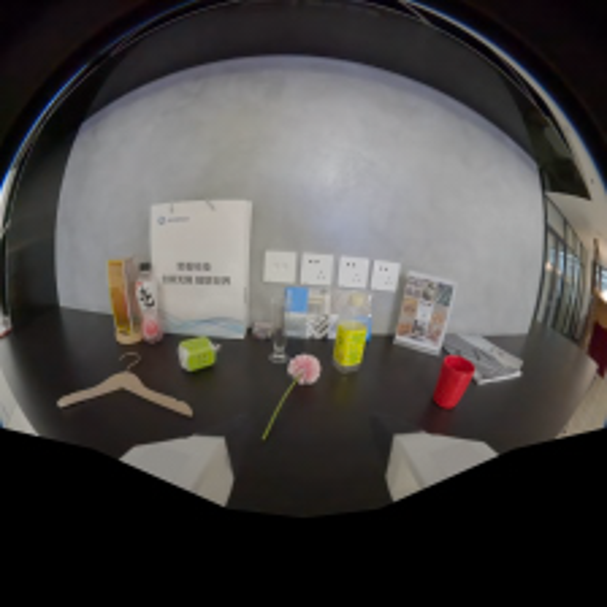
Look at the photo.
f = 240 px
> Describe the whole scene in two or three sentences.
A dark table stands against a grey wall, with a row of white wall sockets above it. On the table are a wooden hanger, a green and white object, a pink flower, bottles, a red cup and a white paper bag with printed text. Two pale gripper fingers reach in from the bottom of the wide, curved view.
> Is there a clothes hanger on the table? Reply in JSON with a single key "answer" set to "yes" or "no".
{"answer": "yes"}
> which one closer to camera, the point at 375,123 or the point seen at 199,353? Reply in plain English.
It's the point seen at 199,353.
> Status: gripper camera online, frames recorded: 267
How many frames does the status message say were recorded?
267 frames
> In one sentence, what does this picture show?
A fisheye view from a gripper shows assorted household items laid out on a dark table in front of a grey wall.
